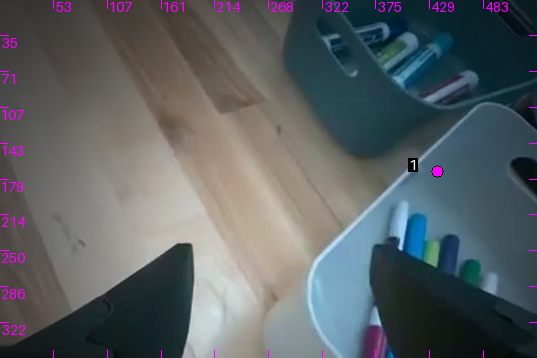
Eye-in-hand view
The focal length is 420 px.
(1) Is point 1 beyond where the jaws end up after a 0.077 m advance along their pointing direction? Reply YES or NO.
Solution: YES
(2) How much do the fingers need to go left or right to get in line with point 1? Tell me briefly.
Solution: Estimate: 0.124 m right.
